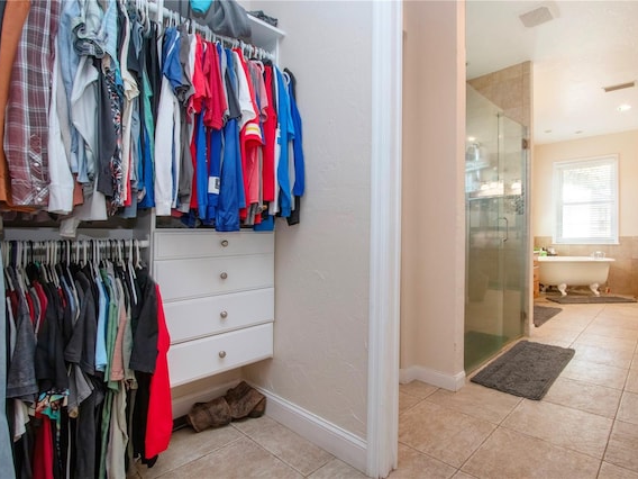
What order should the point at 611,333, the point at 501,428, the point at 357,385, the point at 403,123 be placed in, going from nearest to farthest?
the point at 357,385
the point at 501,428
the point at 403,123
the point at 611,333

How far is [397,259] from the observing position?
4.95 ft

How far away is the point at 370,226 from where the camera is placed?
1484 millimetres

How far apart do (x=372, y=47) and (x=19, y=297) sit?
1.53m

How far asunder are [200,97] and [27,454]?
1.34 meters

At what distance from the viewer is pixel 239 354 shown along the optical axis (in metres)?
1.76

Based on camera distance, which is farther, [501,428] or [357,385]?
[501,428]

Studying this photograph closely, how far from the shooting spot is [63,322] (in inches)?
46.0

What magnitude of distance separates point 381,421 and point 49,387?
115cm

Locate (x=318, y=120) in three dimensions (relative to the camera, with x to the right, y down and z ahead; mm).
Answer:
(-2, -555, 1708)

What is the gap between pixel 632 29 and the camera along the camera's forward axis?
3.08m

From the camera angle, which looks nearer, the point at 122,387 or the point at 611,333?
the point at 122,387

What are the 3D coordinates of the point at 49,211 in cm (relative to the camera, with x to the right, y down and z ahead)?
(-89, -9, 120)

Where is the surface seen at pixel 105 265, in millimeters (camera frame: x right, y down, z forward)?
(-812, 100, 1380)

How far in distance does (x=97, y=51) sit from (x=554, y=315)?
194 inches

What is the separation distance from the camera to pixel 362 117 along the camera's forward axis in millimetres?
1526

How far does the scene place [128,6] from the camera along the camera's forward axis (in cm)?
141

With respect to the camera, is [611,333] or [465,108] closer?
[465,108]

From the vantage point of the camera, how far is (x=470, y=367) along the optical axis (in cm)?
255

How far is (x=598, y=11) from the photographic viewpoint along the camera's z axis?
9.34 ft

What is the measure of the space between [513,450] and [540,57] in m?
3.54

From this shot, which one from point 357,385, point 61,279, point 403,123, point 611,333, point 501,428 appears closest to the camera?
point 61,279

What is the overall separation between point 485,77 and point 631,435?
3.33 meters
